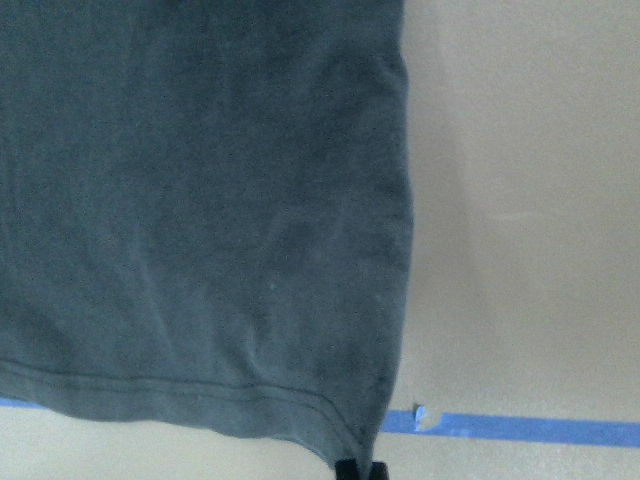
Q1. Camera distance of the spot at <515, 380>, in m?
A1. Looks like 0.166m.

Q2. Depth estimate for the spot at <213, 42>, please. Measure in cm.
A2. It's 15.9cm away.

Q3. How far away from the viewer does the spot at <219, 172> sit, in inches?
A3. Roughly 6.7in.

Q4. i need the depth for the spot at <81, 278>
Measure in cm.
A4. Maybe 19.8cm.

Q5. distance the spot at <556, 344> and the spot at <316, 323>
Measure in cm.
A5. Best guess: 8.4cm.

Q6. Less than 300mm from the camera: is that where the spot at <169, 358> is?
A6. Yes

